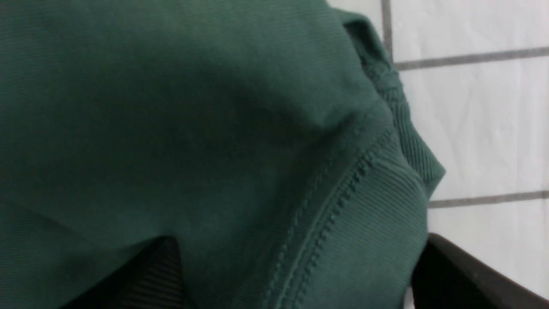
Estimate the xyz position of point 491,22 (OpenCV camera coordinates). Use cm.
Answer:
(6.9, -4.6, 13.0)

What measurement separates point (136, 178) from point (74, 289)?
4.3 centimetres

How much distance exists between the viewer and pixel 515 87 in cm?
13.5

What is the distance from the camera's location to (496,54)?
132 millimetres

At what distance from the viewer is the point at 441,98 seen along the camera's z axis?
137mm

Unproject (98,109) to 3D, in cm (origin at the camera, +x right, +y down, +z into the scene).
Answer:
(-5.4, -1.5, 11.5)

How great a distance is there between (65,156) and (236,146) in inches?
2.00

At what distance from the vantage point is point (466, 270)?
0.090 meters

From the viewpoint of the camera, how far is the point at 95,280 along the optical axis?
0.417 ft

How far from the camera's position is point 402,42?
0.133m

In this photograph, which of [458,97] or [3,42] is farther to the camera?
[458,97]

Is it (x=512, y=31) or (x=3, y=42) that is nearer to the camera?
(x=3, y=42)

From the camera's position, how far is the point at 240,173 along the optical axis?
0.390 ft

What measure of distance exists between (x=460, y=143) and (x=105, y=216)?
0.122m

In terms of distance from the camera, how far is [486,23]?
13.0 centimetres

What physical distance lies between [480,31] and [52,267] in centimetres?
15.9

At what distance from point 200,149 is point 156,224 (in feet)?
0.090

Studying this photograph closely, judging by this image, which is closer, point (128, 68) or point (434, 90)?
point (128, 68)

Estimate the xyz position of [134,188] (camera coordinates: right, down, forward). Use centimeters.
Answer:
(-4.6, 0.8, 12.0)

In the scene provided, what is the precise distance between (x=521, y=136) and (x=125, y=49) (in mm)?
134

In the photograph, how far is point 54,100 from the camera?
4.40 inches
